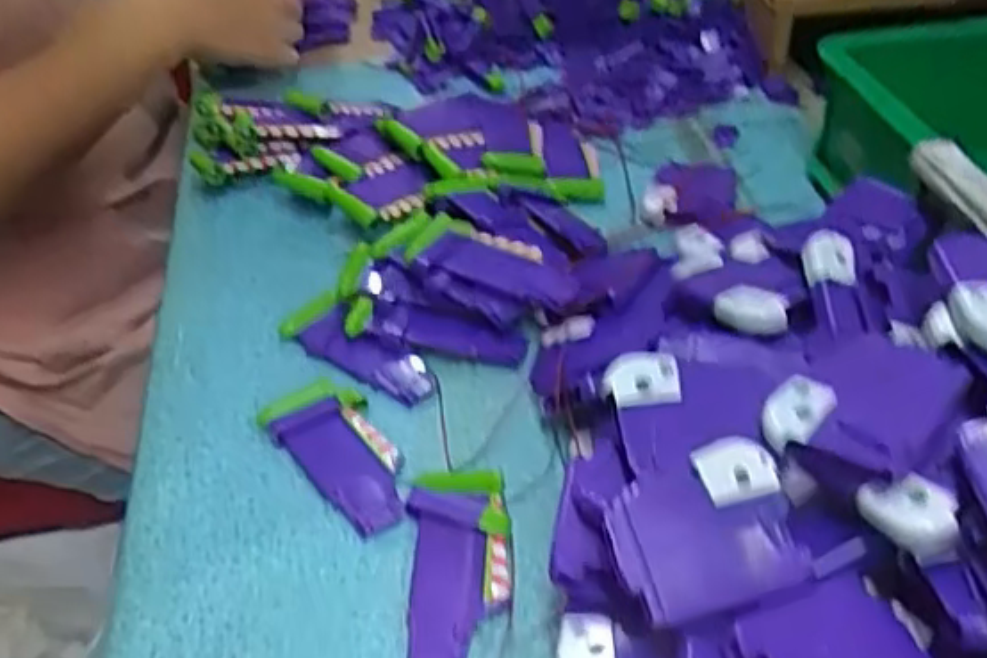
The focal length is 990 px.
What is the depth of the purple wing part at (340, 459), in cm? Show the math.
Endpoints: (294, 392), (404, 518)
True size ≈ 7.3 cm
Size in the image = √((404 − 294)² + (518 − 392)²) = 167 px
Distance from the camera = focal length × true size ÷ size in the image = 990 × 7.3 ÷ 167 = 43.3 cm
